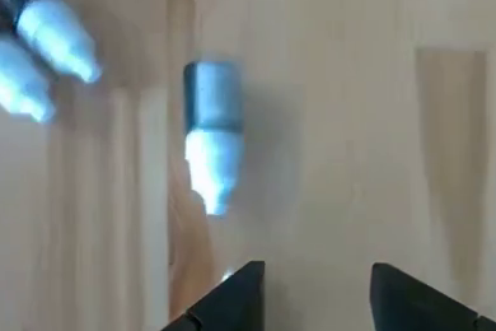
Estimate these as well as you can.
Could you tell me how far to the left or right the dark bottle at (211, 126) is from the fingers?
That's 3.4 cm to the left.
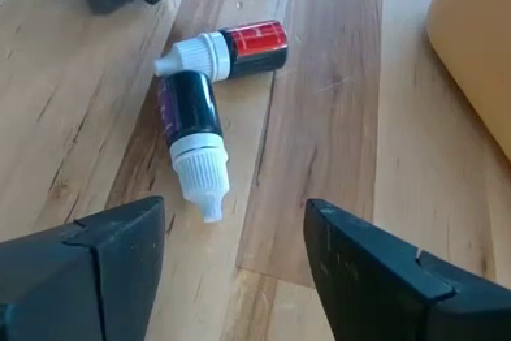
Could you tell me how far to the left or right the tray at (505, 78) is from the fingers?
That's 9.7 cm to the right.
